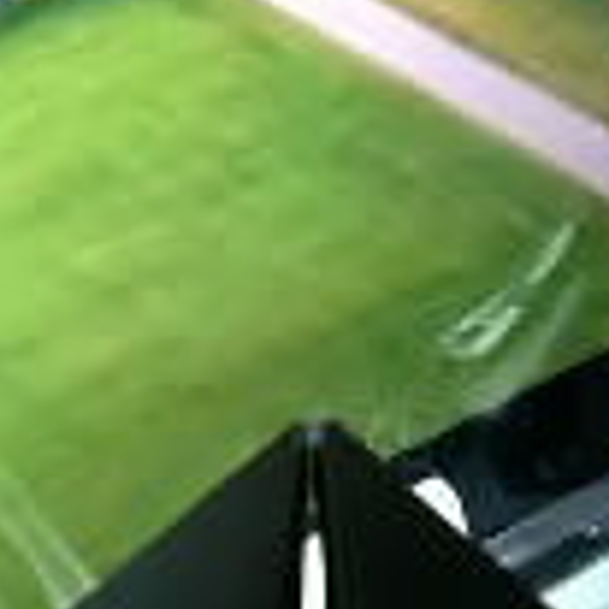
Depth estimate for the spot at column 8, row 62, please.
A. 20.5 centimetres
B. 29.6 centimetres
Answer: B. 29.6 centimetres
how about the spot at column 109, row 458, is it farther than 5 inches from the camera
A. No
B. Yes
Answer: B. Yes
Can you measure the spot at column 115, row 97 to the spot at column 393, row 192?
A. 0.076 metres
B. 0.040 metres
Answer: A. 0.076 metres
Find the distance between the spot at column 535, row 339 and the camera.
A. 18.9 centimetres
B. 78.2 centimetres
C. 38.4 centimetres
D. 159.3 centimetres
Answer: C. 38.4 centimetres
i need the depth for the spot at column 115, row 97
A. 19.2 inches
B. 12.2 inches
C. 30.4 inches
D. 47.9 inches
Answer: B. 12.2 inches
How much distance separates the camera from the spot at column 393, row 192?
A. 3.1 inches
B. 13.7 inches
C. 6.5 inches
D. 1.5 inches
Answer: B. 13.7 inches
